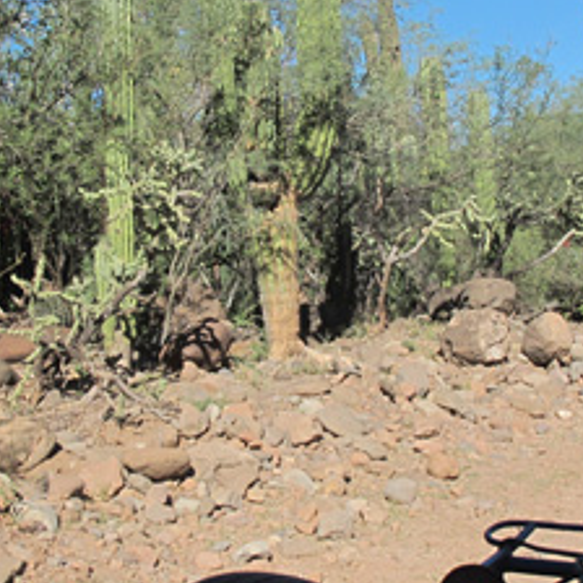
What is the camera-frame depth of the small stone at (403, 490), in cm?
848.4
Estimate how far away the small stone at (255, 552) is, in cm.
710.9
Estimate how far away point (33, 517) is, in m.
6.848
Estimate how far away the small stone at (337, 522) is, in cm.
771.1
